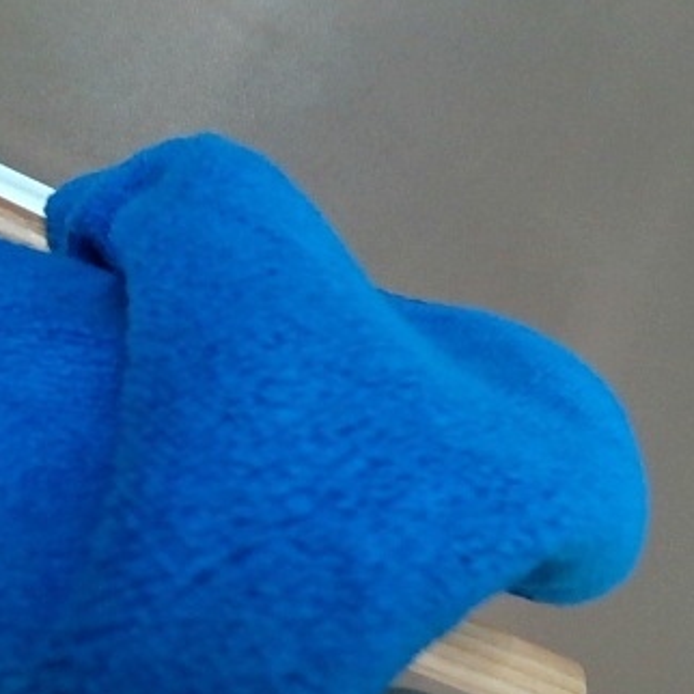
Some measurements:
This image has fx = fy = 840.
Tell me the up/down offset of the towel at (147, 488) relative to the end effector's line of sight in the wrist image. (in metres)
up by 0.053
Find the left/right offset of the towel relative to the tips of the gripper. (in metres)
left by 0.005
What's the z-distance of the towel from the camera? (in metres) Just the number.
0.089
